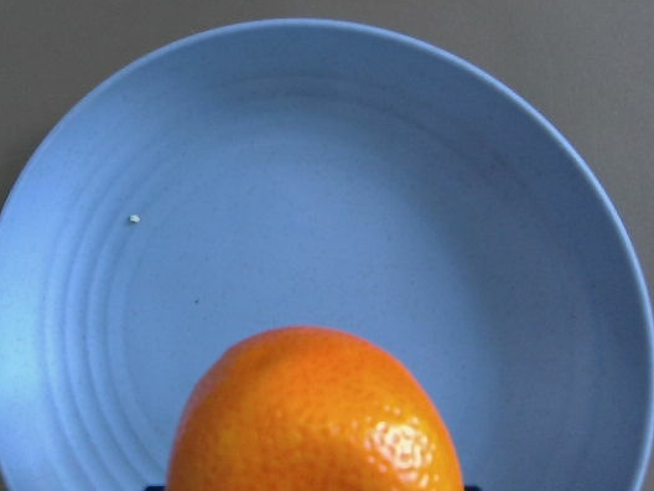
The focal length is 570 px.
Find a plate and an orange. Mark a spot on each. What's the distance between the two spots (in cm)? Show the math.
Plate: pixel (296, 180), depth ~ 21.7 cm
Orange: pixel (315, 418), depth ~ 11.5 cm
Offset in the image plane ~ 5.0 cm
Depth offset = 21.7 - 11.5 = 10.2 cm
Straight-line distance = sqrt(offset in the image plane**2 + depth offset**2) = sqrt(5.0**2 + 10.2**2) = 11.4 cm
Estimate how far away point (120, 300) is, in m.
0.226
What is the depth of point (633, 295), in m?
0.179
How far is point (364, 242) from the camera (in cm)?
21.1
